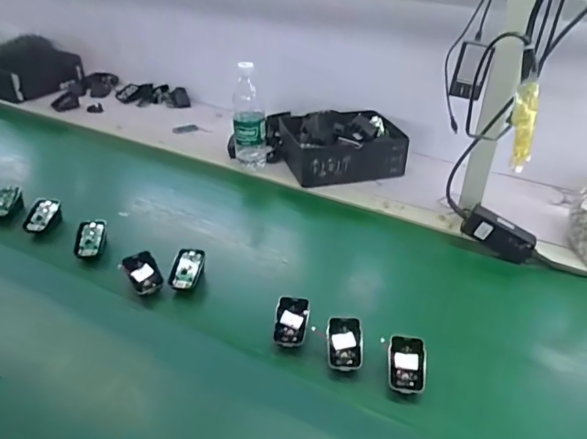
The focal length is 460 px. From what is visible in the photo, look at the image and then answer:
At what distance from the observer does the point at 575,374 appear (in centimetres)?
88.1

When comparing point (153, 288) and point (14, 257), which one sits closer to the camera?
point (153, 288)

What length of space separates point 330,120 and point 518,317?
1.952ft

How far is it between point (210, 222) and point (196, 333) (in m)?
0.203

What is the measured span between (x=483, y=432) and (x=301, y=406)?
1.266 feet

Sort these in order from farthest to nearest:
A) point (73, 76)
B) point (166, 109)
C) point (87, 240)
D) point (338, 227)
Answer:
point (73, 76) → point (166, 109) → point (338, 227) → point (87, 240)

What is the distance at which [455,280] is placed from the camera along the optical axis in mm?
1004

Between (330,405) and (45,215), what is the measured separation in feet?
2.158

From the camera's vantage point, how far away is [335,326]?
615mm

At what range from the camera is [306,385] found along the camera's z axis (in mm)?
935

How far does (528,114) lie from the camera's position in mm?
341

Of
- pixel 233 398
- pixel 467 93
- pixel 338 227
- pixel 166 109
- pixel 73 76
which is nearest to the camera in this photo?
pixel 467 93

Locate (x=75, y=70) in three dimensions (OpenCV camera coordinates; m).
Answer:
(-0.678, -0.468, 1.460)

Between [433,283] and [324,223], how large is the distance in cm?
28.3

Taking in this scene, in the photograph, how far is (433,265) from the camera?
3.342 ft

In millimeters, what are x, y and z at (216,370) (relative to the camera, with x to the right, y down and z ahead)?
(-136, 272, 839)

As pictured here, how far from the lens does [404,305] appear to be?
3.414 ft

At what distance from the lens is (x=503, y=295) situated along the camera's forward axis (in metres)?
0.969

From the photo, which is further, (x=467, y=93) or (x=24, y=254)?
(x=24, y=254)

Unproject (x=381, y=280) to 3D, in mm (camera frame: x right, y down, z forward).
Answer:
(207, 143, 1063)

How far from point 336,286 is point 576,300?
496 millimetres

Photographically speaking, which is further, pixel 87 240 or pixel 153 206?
pixel 153 206

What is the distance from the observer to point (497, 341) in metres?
0.968
